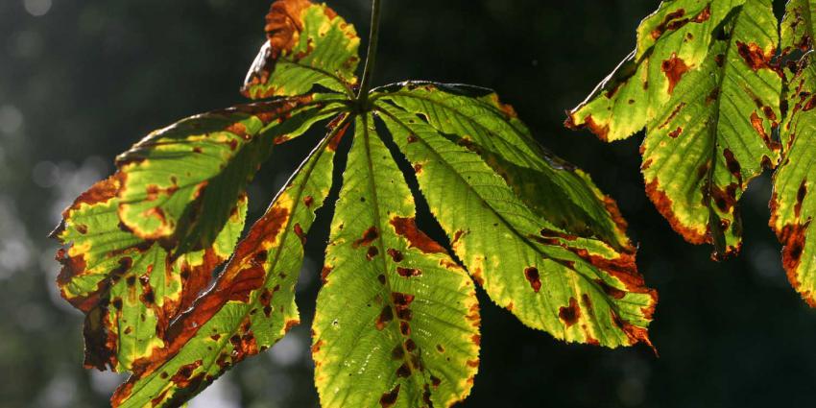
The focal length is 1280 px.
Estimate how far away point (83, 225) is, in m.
0.546
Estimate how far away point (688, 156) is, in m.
0.553
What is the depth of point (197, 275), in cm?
54.9
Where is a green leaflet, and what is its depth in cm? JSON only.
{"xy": [523, 247], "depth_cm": 56.8}
